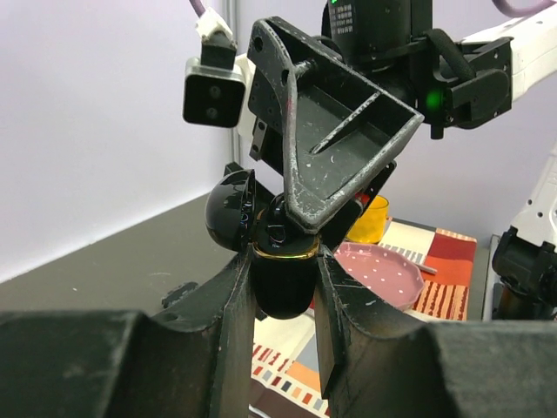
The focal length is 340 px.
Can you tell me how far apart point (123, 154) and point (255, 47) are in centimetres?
65.9

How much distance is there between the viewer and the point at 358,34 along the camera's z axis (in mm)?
225

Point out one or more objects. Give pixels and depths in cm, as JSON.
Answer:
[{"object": "black charging case", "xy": [283, 280], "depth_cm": 10.9}, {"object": "pink plate", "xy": [379, 274], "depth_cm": 60.4}]

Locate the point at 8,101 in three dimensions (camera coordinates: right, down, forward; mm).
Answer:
(-450, -177, 550)

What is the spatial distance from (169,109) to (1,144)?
1.174ft

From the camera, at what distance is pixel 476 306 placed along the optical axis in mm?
533

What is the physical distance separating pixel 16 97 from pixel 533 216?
0.796 metres

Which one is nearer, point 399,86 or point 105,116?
point 399,86

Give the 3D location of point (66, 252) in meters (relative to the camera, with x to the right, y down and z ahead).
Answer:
(-0.430, 0.085, 0.669)

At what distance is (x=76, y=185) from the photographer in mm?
673

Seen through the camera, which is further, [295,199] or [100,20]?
[100,20]

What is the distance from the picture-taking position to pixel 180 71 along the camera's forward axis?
83.0 cm

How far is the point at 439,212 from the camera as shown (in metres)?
0.803

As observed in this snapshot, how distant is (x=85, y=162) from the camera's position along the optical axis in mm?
681

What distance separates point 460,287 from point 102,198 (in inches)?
28.57

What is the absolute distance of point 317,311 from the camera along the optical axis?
0.116m

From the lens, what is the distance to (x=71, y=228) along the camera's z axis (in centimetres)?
68.5

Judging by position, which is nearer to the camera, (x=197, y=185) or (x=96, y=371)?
(x=96, y=371)
